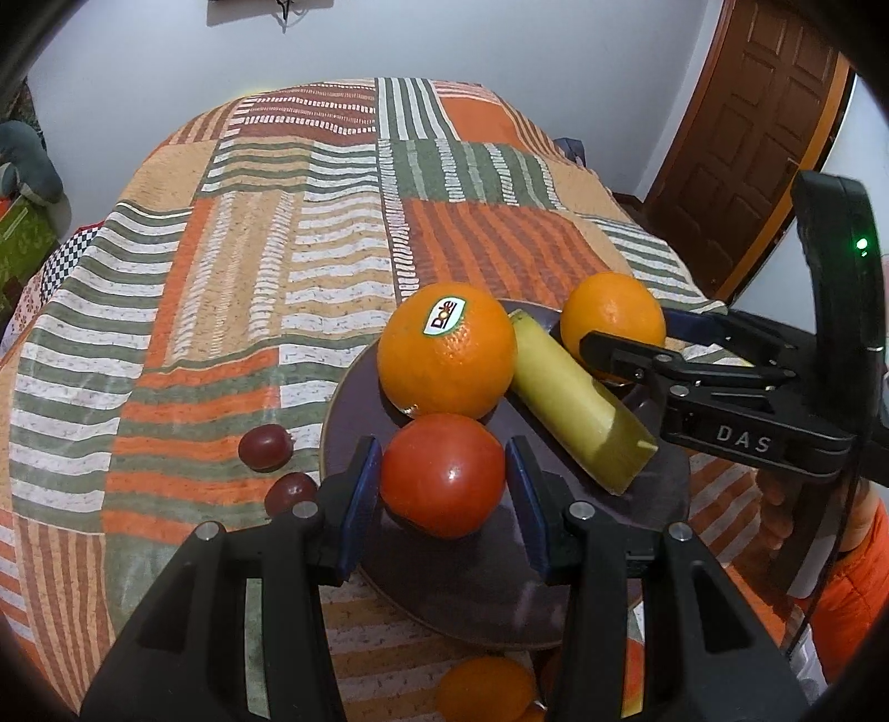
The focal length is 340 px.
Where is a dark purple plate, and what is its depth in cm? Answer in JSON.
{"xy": [477, 588], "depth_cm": 11.9}
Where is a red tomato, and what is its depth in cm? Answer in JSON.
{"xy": [443, 474], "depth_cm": 10.5}
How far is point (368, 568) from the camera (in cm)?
11.4
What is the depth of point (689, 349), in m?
0.24
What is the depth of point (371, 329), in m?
0.20
